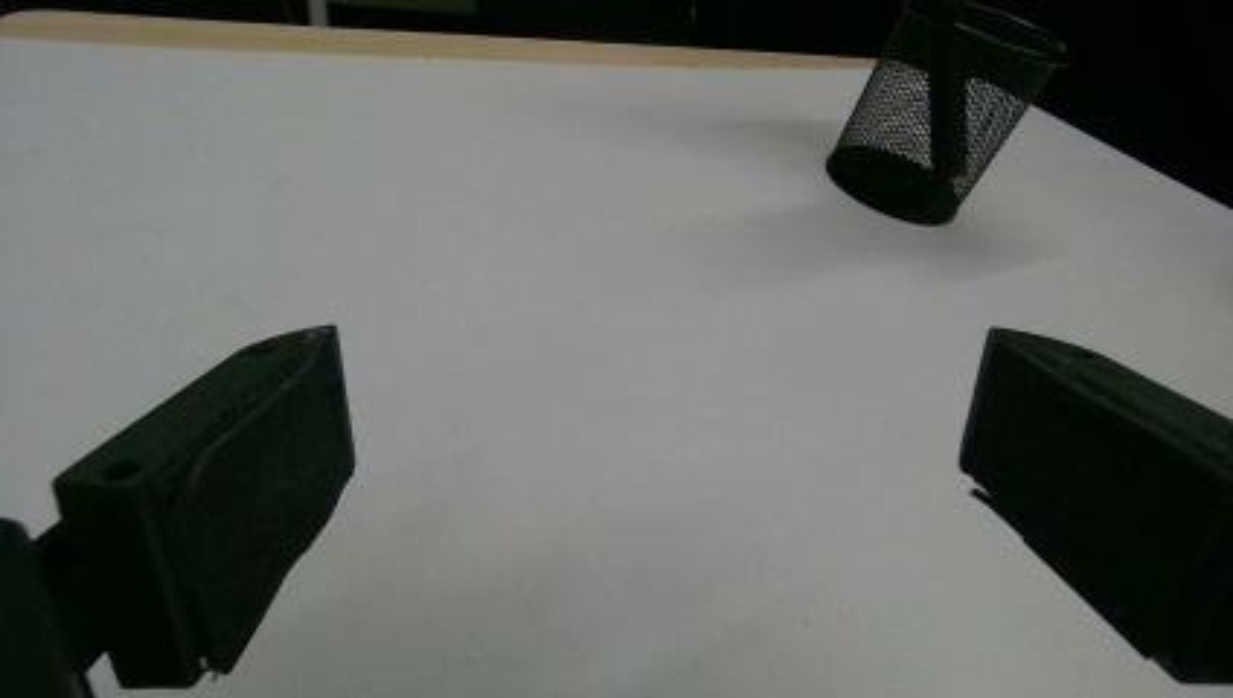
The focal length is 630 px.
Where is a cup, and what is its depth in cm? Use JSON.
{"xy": [943, 117], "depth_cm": 32.3}
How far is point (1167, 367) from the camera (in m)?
0.31
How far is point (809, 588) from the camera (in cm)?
17.3
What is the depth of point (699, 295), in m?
0.26
